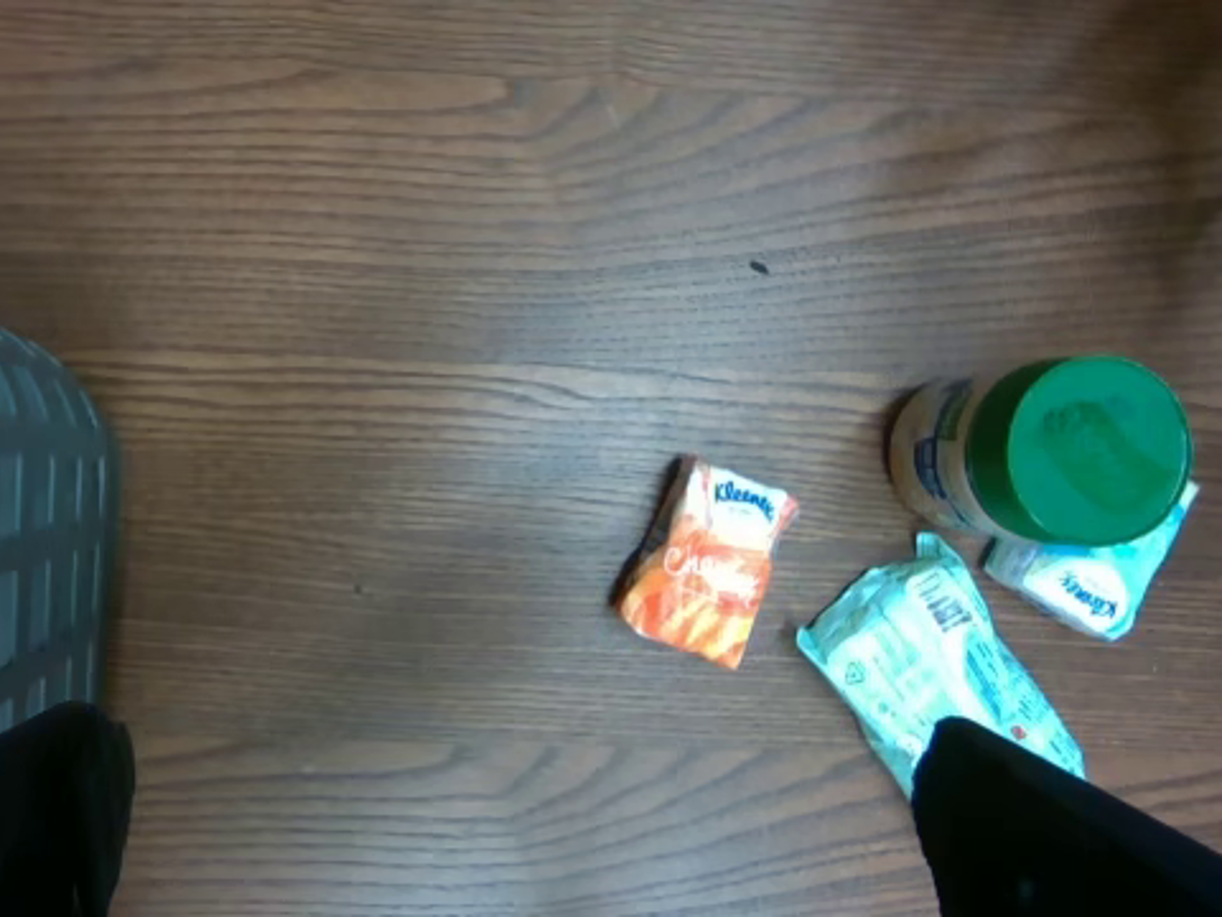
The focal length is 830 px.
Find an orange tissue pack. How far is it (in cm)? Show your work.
Position in the image: (698, 569)
Edges: (672, 646), (736, 475)
Size in the image = sqrt((736 - 672)**2 + (646 - 475)**2) = 183 px
Real size ~ 7.3 cm
Depth = focal length * real size / size in the image = 830 * 7.3 / 183 = 33.1 cm
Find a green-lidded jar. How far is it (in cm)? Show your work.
Position in the image: (1042, 449)
Edges: (1041, 362), (1041, 541)
Size in the image = 541 - 362 = 179 px
Real size ~ 6.1 cm
Depth = focal length * real size / size in the image = 830 * 6.1 / 179 = 28.3 cm
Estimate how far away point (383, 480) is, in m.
0.353
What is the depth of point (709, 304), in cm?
35.7
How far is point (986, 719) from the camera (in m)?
0.335
